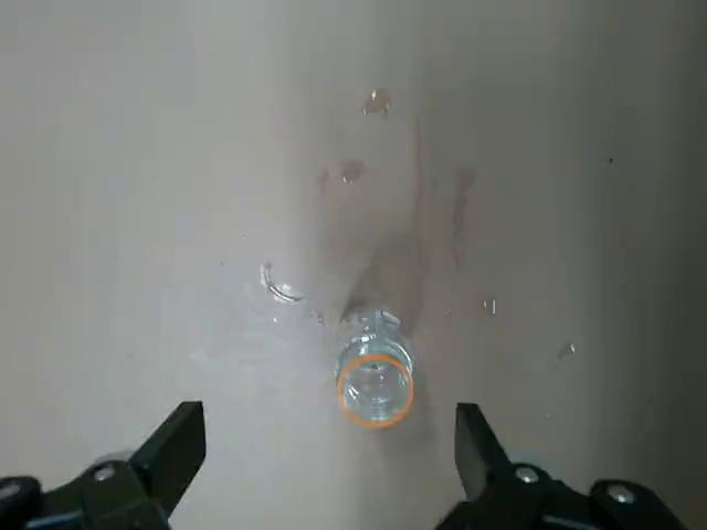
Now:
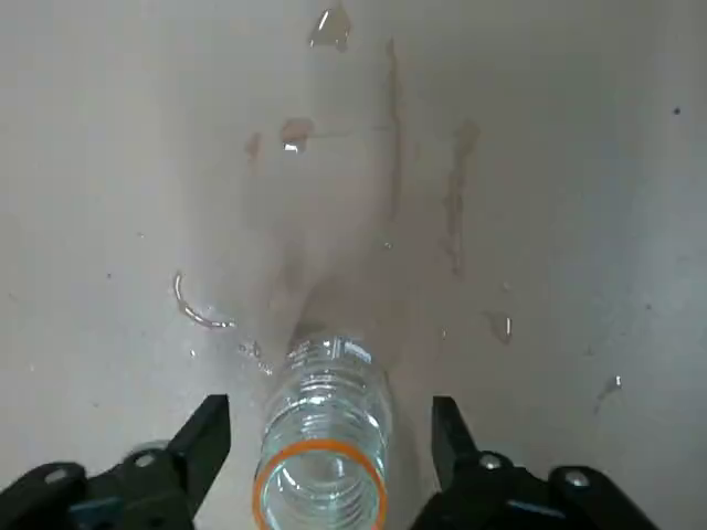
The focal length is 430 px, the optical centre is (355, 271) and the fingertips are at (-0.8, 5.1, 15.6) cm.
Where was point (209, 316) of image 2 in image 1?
[288, 293]
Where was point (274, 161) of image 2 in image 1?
[336, 189]
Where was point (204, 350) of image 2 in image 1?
[284, 318]
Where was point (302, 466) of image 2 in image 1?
[366, 372]
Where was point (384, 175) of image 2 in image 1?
[410, 199]
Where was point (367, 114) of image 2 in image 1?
[400, 159]
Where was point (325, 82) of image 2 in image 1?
[372, 137]
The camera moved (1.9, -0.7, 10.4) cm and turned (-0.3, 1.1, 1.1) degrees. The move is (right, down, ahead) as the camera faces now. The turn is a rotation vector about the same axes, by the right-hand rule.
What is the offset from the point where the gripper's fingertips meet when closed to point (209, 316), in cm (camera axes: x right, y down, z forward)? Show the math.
In image 1: (288, 293)
Lens distortion: small
With the camera's turn undone = (288, 293) rotated by (0.3, -1.1, -1.1) degrees = (280, 292)
Shift in x = 280 - 209 = 71 px
Pixels from centre = 280 - 355 = -75 px
Depth = (focal length * move right - pixels from centre * move ahead) / shift = (430 * 1.9 - (-75) * 10.4) / 71 = (817 - (-780)) / 71 = 1597 / 71 = 22.5 cm
Right of the camera = (x - centre x) * depth / focal length = (209 - 355) * 22.5 / 430 = -7.6 cm
Down from the camera = (y - centre y) * depth / focal length = (316 - 271) * 22.5 / 430 = 2.4 cm
From the fingertips = (right, down, depth) - fingertips = (-7.6, 2.4, 22.5) - (-0.8, 5.1, 15.6) = (-6.8, -2.7, 6.9) cm
If I closed now, would that point be between the fingertips? no
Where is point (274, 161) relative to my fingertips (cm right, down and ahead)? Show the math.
In image 1: (336, 189)
Lens distortion: small
With the camera's turn undone = (336, 189) rotated by (0.3, -1.1, -1.1) degrees = (326, 187)
Shift in x = 326 - 274 = 52 px
Pixels from centre = 326 - 355 = -29 px
Depth = (focal length * move right - pixels from centre * move ahead) / shift = (430 * 1.9 - (-29) * 10.4) / 52 = (817 - (-301.6)) / 52 = 1118.6 / 52 = 21.5 cm
Right of the camera = (x - centre x) * depth / focal length = (274 - 355) * 21.5 / 430 = -4.0 cm
Down from the camera = (y - centre y) * depth / focal length = (161 - 271) * 21.5 / 430 = -5.5 cm
From the fingertips = (right, down, depth) - fingertips = (-4.0, -5.5, 21.5) - (-0.8, 5.1, 15.6) = (-3.2, -10.6, 5.9) cm
If I closed now, would that point be between the fingertips? no
